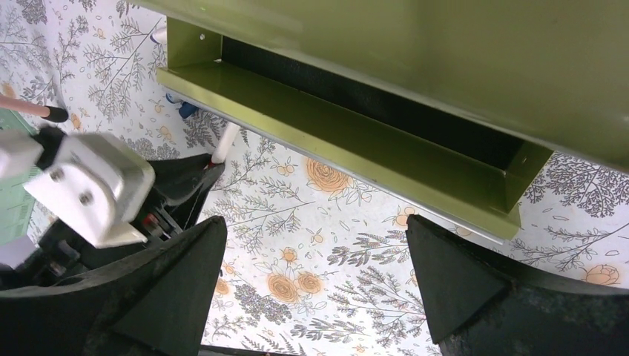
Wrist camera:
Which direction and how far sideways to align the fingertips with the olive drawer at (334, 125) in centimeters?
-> 1.2cm right.
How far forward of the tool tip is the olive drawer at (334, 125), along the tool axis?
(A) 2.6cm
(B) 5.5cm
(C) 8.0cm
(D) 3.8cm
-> C
